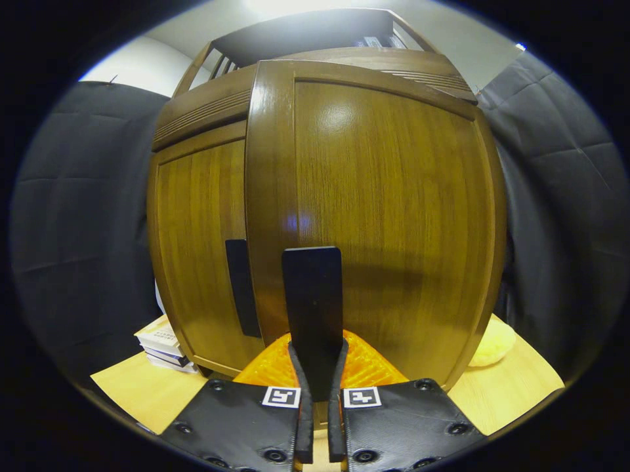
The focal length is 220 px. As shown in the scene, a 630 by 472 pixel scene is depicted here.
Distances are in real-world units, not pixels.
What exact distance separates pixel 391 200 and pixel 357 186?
0.027 m

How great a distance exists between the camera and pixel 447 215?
14.0 centimetres

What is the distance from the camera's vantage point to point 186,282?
0.299 metres

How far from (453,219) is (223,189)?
0.267 meters

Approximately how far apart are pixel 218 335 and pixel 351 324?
0.891 feet

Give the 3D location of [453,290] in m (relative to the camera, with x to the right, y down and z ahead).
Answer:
(0.119, 0.053, 0.147)

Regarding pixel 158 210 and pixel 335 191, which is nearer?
pixel 335 191

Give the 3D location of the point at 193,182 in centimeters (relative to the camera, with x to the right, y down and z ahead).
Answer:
(-18.5, -9.3, 27.3)

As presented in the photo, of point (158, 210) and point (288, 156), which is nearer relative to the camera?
point (288, 156)

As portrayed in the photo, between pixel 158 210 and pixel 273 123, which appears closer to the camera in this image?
pixel 273 123

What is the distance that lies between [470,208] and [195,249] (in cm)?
34.4

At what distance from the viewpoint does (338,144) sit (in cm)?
13.9

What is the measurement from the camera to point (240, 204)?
0.838 ft

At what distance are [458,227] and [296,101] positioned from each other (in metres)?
0.172

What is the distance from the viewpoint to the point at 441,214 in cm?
14.1

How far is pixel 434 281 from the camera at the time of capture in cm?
14.7

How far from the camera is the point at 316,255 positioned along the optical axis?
0.364 ft

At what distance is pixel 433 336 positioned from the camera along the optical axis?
15.1cm

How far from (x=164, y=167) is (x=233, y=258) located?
248 millimetres

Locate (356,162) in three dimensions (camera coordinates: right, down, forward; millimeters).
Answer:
(29, -59, 140)

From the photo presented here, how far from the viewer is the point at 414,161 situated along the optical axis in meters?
0.138
